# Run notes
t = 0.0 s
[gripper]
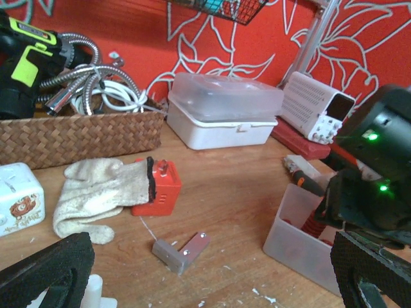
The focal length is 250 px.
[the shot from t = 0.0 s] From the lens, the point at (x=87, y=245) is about 9.2cm away.
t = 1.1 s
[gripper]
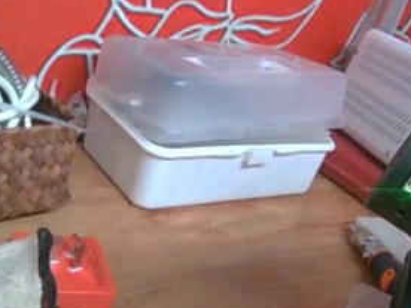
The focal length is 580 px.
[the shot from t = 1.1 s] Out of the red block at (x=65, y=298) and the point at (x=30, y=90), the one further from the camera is the point at (x=30, y=90).
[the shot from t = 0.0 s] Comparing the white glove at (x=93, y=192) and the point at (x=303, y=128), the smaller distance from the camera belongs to the white glove at (x=93, y=192).
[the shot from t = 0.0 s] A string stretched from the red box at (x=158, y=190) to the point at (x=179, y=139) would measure 25.4cm.
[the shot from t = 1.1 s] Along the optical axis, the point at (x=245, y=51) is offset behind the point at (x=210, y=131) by 11.0cm.
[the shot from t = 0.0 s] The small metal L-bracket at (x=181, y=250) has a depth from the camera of 31.8cm.
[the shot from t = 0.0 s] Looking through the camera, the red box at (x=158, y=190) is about 33.7cm away.
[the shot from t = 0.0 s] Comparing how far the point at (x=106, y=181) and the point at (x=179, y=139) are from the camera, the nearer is the point at (x=106, y=181).
